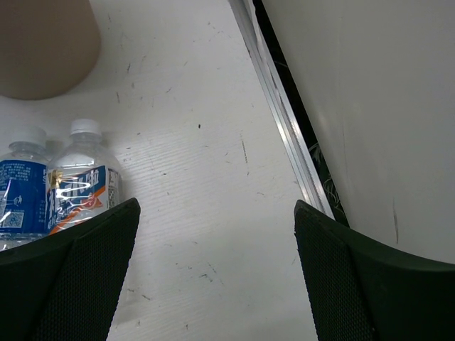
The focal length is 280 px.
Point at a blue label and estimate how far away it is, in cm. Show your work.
Location: (23, 177)
Edge pixels: (23, 161), (23, 232)
Span in pixels = 232 - 161 = 71 px
Real span ~ 6.7 cm
Depth = focal length * real span / span in pixels = 280 * 6.7 / 71 = 26.4 cm
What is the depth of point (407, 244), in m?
0.29
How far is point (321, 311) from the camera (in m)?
0.10
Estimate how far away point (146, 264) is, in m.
0.31
